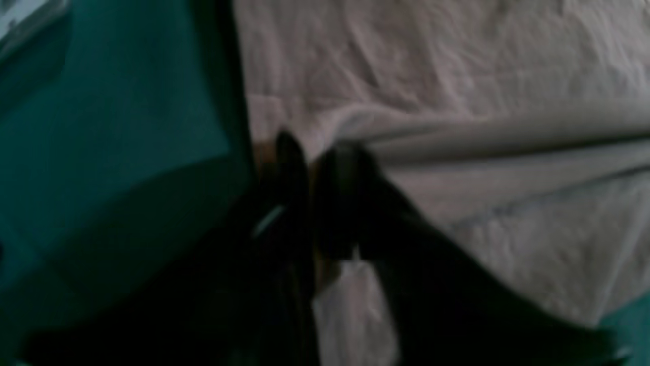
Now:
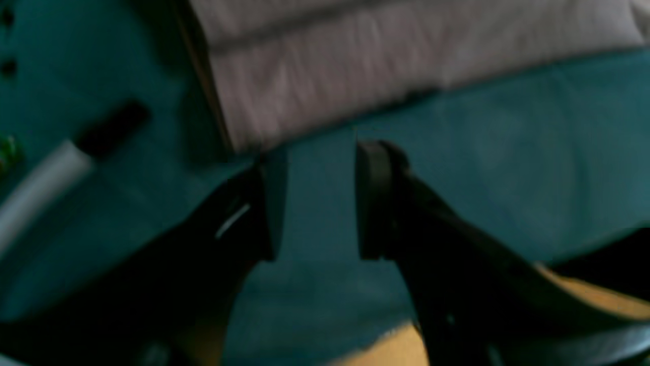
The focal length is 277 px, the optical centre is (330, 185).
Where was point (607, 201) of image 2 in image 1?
out of view
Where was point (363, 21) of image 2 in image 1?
[493, 240]
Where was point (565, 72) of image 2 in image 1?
out of view
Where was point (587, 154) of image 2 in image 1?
out of view
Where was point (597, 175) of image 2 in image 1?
out of view
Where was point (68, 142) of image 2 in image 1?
out of view
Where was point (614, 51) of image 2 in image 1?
out of view
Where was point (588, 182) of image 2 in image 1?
out of view
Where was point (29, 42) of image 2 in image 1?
[41, 236]
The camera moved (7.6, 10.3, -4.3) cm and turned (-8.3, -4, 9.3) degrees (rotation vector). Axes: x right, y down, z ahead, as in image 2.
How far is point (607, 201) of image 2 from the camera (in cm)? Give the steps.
In image 1: out of view, so can't triangulate
Depth by eye ≈ 21.5 cm
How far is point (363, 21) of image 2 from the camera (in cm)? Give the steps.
In image 1: (493, 240)
Lens distortion: small
Corrected for the turn = (493, 240) rotated by (8.3, 4, -9.3) degrees = (522, 172)
Parallax in x = 522 - 363 = 159 px
Pixels from centre = 522 - 330 = 192 px
Depth = (focal length × move right - pixels from centre × move ahead) / parallax = (277 × 7.6 - 192 × (-4.3)) / 159 = (2105.2 - (-825.6)) / 159 = 2930.8 / 159 = 18.4 cm
